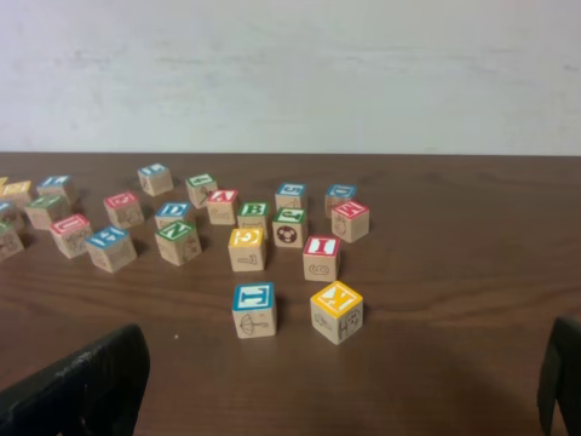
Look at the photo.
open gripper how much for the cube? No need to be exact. 34 mm
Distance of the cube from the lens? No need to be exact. Approximately 442 mm.
